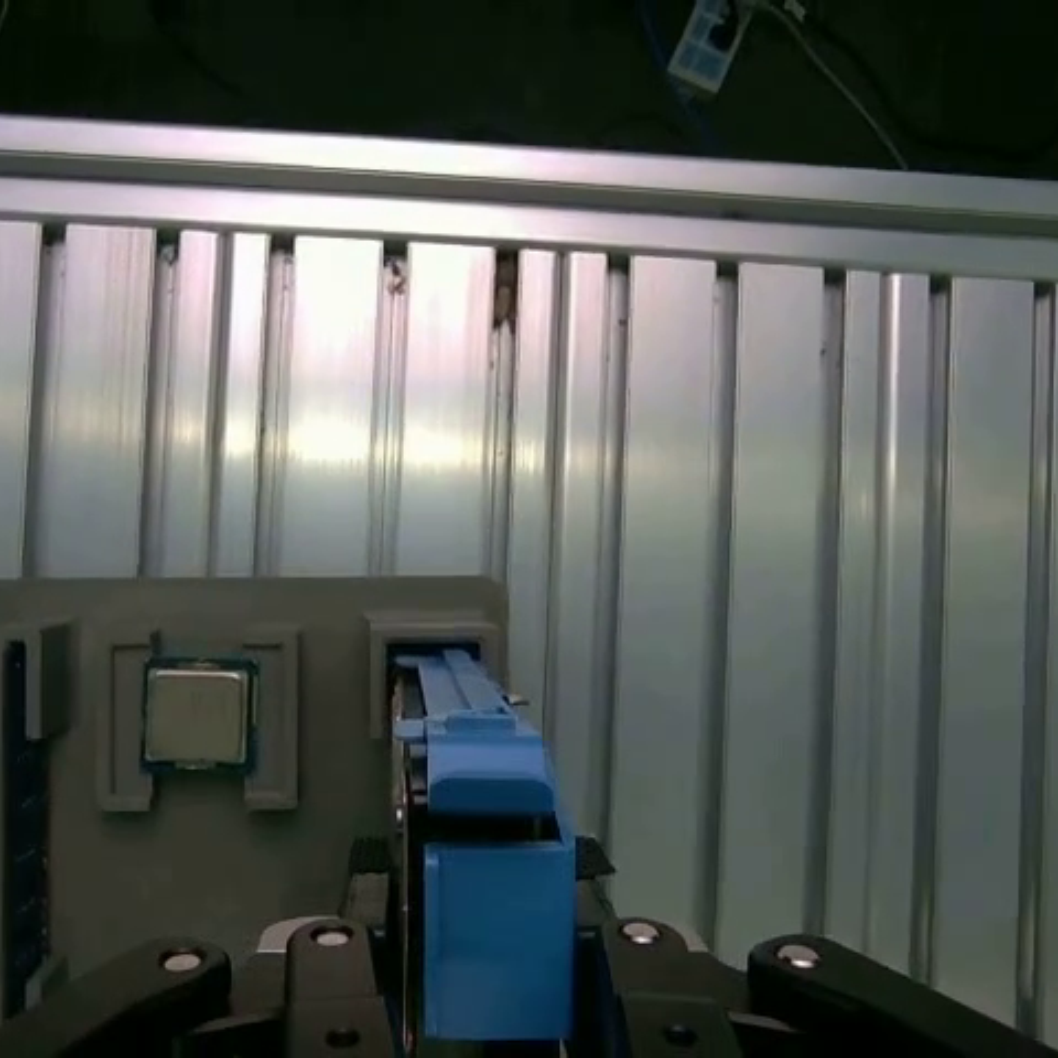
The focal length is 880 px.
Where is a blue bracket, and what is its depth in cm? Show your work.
Pixel: (499, 898)
Edge pixels: (425, 853), (572, 838)
Size in pixels = √((572 - 425)² + (853 - 838)²) = 148 px
Actual size ≈ 2.1 cm
Depth = focal length × actual size / size in pixels = 880 × 2.1 / 148 = 12.5 cm
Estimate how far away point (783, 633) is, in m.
0.313
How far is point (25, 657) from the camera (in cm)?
27.6
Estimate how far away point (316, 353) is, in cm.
30.9
